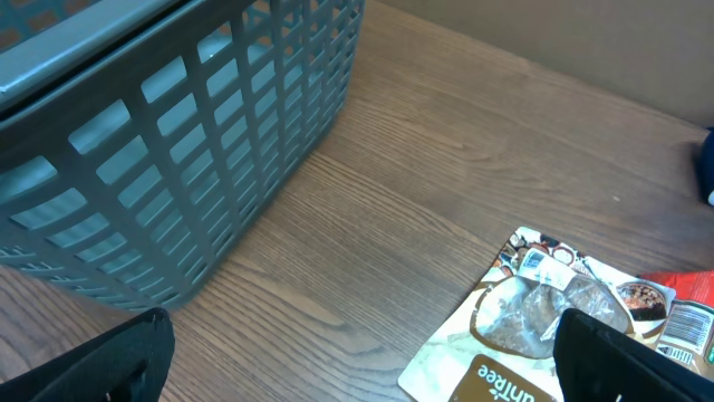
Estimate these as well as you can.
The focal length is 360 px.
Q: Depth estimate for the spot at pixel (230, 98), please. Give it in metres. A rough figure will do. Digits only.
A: 0.25
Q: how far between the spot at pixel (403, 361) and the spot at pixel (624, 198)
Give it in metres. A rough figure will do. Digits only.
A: 0.36
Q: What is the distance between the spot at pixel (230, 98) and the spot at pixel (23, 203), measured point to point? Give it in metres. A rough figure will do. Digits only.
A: 0.13
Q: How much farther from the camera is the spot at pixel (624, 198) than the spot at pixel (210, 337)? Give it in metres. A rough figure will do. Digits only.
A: 0.13
